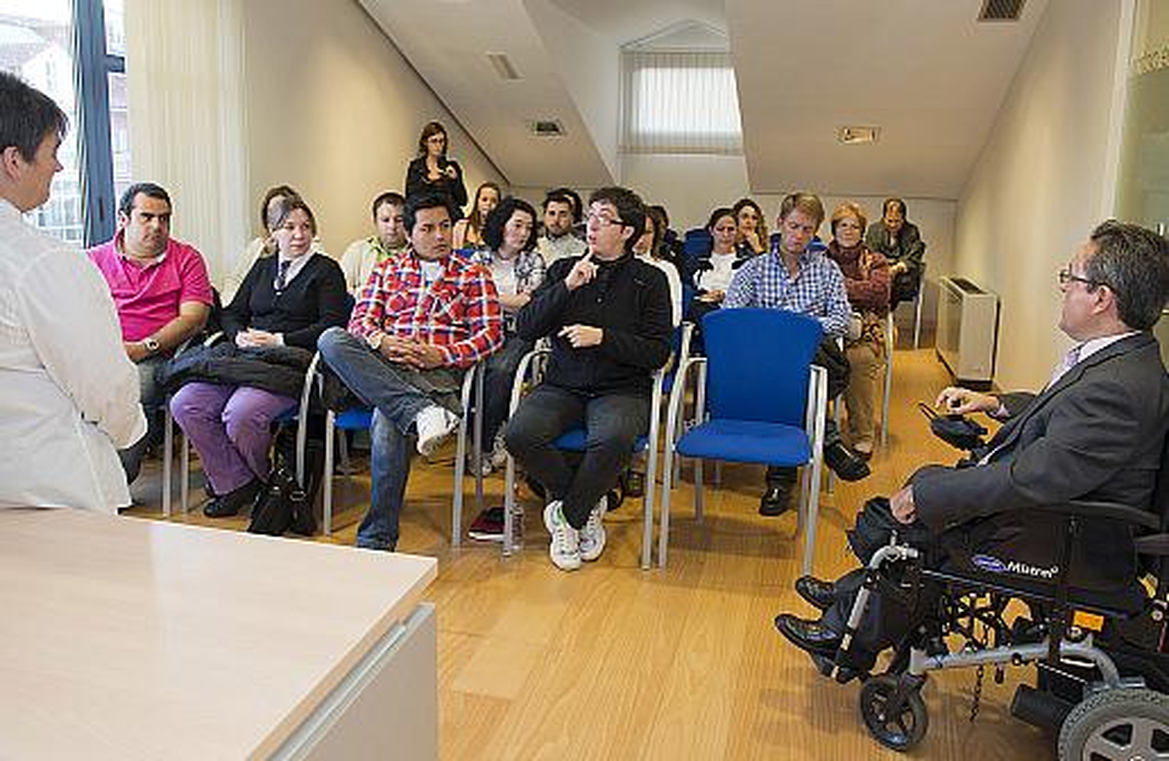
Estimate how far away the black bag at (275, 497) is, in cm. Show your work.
Edge pixels: (285, 467), (266, 535)
Real size ≈ 25.9 cm
Size in the image = √((285 - 266)² + (535 - 467)²) = 71 px
Focal length ≈ 980 px
Distance from the camera = focal length × real size / size in the image = 980 × 25.9 / 71 = 357.5 cm
